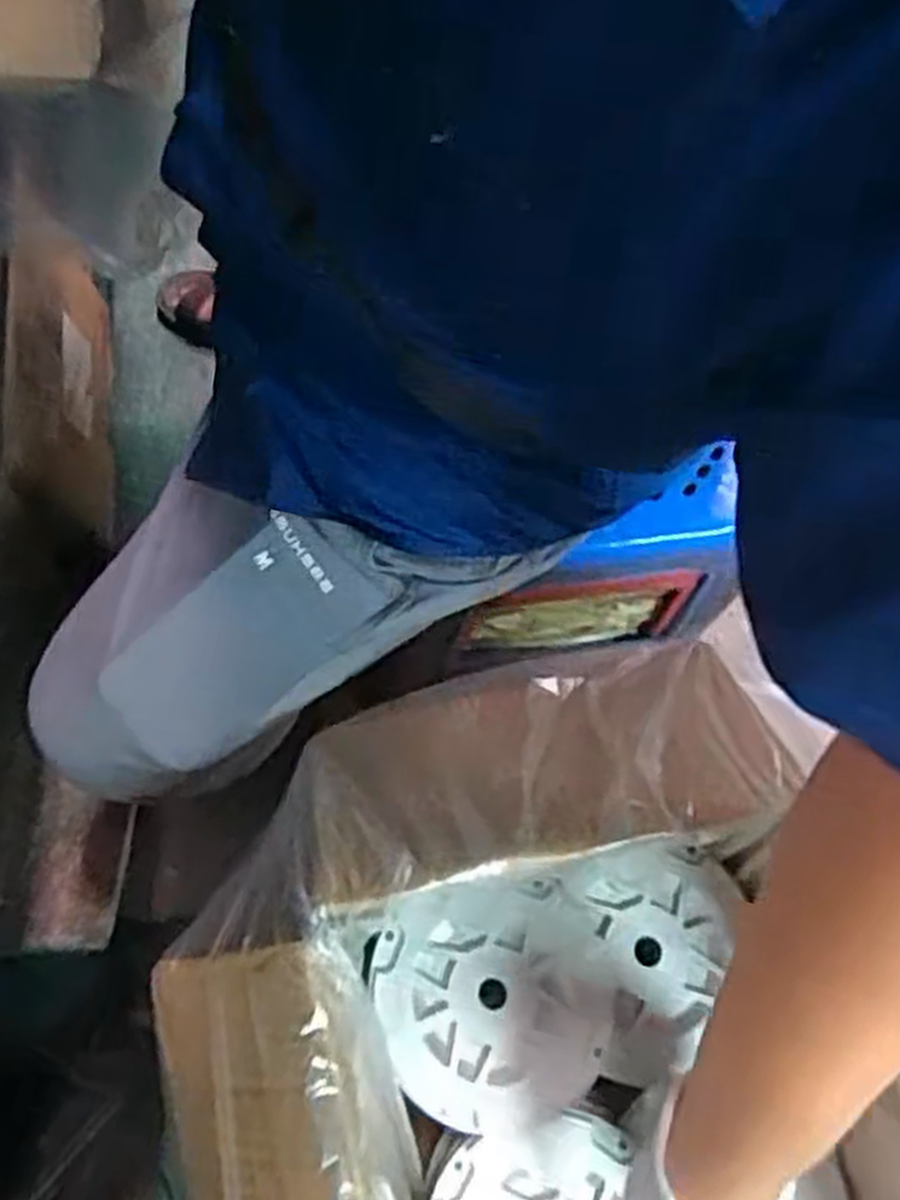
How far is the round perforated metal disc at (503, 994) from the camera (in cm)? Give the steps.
Endpoints: (490, 872), (488, 1135)
Actual span ≈ 15.0 cm
Span in pixels = √((490 − 488)² + (1135 − 872)²) = 263 px
Focal length ≈ 950 px
Depth = focal length × actual span / span in pixels = 950 × 15.0 / 263 = 54.2 cm
